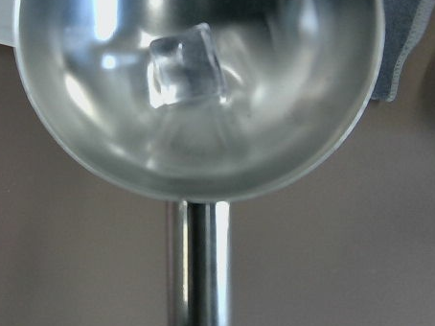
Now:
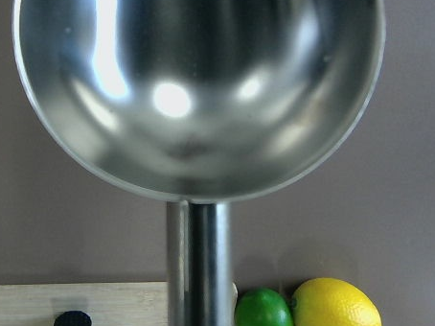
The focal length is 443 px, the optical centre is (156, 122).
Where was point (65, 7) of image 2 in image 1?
moved
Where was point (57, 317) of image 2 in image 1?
out of view
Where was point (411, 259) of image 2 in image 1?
out of view
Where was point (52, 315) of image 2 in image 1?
out of view
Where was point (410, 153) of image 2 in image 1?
out of view
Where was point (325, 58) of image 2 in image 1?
moved
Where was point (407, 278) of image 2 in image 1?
out of view
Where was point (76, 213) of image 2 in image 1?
out of view
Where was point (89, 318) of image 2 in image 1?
out of view
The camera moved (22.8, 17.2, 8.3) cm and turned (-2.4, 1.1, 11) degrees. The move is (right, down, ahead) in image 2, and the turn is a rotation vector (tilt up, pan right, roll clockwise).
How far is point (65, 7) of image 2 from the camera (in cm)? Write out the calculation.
In image 1: it moved, so can't triangulate
Depth ≈ 13.3 cm
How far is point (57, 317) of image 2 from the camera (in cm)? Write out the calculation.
In image 1: out of view, so can't triangulate
Depth ≈ 37.4 cm
